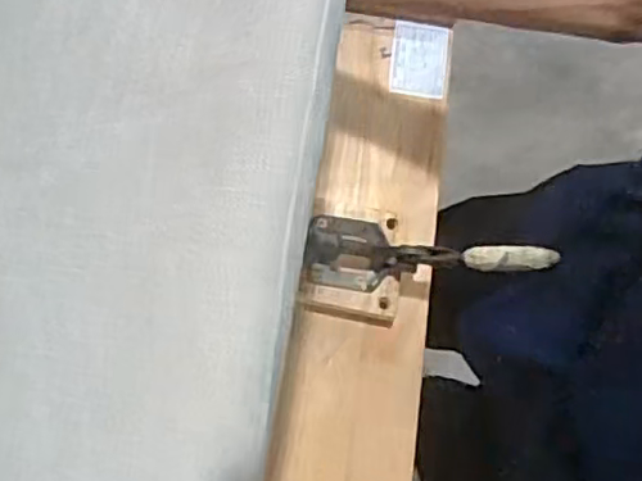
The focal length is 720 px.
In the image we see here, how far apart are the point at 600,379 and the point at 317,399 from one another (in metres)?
0.213

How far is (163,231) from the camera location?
33.1 centimetres

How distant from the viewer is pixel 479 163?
1494 mm

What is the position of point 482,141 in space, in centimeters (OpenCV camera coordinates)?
(30.7, -19.7, 147.7)

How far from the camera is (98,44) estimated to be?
1.309 feet

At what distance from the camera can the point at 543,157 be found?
1503 millimetres

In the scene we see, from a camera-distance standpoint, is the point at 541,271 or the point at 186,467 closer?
the point at 186,467

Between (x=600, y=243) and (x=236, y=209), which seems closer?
(x=236, y=209)

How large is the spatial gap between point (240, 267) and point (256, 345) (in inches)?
1.36

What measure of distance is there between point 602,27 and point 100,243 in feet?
1.010

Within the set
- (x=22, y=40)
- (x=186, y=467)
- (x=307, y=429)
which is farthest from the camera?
(x=307, y=429)

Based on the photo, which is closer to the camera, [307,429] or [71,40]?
[71,40]

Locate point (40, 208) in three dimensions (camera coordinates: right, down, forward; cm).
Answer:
(-14.6, -1.6, 36.0)

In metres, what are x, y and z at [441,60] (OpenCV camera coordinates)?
(0.106, -0.162, 0.664)

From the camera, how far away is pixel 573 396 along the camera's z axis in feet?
1.602

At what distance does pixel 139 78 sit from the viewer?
0.357 metres

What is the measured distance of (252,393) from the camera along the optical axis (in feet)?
1.044

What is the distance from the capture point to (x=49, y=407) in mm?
330

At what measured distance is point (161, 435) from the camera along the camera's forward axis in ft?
1.020

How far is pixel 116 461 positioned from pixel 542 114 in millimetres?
1300

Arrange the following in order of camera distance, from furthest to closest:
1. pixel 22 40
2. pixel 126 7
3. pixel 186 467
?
pixel 22 40, pixel 126 7, pixel 186 467

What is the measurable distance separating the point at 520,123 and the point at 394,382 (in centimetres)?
97.6

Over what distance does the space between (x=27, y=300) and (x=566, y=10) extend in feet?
1.120
